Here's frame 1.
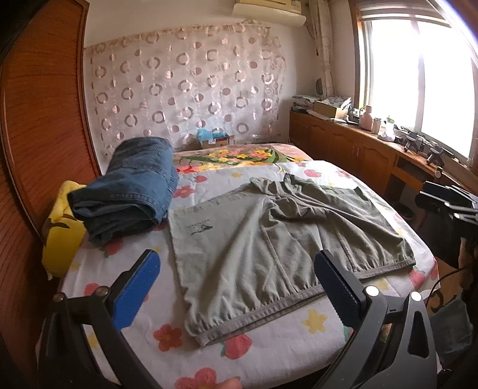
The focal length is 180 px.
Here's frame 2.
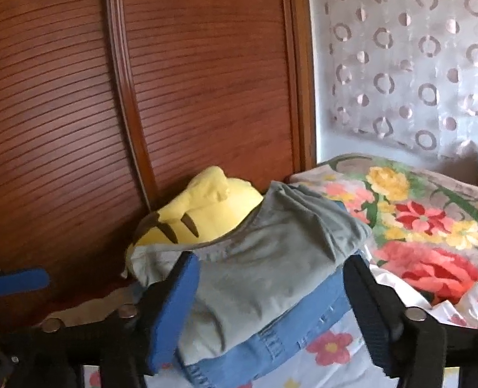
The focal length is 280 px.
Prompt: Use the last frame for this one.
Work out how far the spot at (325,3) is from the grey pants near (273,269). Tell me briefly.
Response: 2057 millimetres or so.

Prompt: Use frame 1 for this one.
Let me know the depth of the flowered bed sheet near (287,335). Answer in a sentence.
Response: It's roughly 152 millimetres from the lens.

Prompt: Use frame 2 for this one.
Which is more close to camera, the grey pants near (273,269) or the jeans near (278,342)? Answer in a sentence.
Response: The nearer one is the jeans.

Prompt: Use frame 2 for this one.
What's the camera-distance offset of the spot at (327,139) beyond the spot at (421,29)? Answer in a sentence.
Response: Depth difference is 943 millimetres.

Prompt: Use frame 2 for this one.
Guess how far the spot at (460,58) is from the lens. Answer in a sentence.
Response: The depth is 1117 millimetres.

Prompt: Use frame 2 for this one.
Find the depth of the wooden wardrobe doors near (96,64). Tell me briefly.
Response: About 614 millimetres.

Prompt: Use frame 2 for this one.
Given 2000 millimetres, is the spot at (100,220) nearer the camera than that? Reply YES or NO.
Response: YES.

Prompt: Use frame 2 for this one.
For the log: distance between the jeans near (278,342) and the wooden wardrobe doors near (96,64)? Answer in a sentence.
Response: I get 739 millimetres.

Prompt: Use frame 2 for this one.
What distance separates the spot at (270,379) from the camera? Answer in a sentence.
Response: Its depth is about 256 millimetres.

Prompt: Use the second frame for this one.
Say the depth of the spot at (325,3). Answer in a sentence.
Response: The camera is 1609 millimetres from the spot at (325,3).

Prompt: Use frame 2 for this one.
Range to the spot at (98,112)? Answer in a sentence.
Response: I'd say 665 millimetres.

